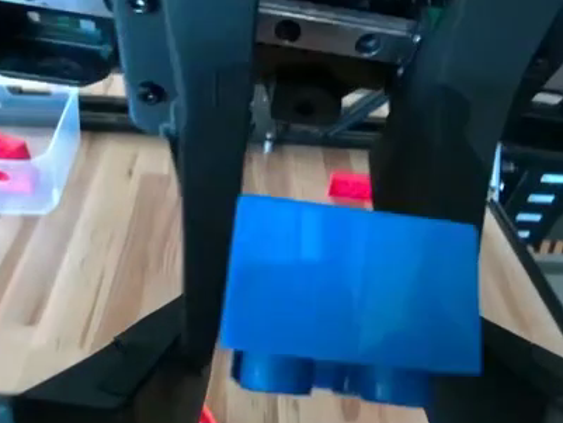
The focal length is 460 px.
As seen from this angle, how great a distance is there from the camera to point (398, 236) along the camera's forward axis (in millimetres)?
74

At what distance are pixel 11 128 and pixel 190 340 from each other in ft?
2.192

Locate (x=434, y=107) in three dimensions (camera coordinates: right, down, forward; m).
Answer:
(0.030, -0.021, 0.092)

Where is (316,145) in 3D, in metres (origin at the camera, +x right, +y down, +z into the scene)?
(0.054, -0.102, 0.710)

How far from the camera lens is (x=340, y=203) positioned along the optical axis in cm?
60.8

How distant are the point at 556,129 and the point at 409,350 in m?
0.096

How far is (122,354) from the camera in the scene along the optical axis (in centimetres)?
6.8

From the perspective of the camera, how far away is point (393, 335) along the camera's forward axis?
7.0 cm

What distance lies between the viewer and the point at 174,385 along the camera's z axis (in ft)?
0.230

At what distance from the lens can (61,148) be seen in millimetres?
533

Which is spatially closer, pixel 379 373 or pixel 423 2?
pixel 379 373

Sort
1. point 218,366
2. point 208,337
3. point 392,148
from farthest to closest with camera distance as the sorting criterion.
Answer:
1. point 218,366
2. point 392,148
3. point 208,337

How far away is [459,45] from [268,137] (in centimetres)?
60.8

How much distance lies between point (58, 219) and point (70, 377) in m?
0.515

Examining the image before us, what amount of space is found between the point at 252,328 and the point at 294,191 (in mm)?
550

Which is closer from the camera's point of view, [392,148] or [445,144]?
[445,144]

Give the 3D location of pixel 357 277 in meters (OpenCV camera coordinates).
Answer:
(0.012, 0.011, 0.072)

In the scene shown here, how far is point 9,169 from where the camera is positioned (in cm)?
47.7

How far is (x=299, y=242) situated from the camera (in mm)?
73

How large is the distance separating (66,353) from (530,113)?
16.09 inches

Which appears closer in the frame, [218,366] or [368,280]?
[368,280]

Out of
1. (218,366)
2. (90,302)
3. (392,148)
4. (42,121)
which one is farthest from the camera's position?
(42,121)

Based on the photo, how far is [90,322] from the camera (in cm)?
42.7
